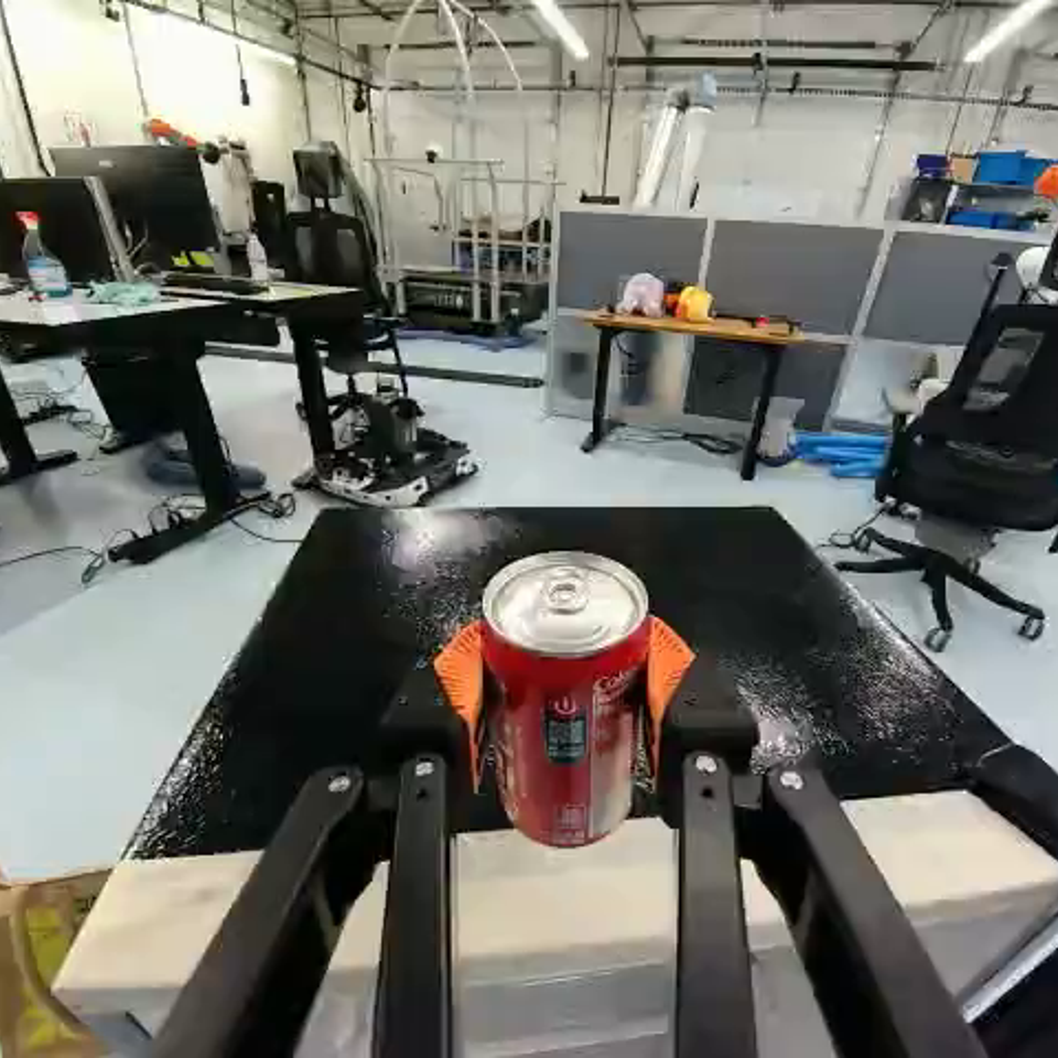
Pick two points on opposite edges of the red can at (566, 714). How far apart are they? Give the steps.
Actual span ≈ 11.3 cm
Edges: (566, 552), (566, 845)
Span in the image = 845 − 552 = 293 px
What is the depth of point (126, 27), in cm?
495.4
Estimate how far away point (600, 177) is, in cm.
631.1
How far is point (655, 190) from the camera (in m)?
3.05
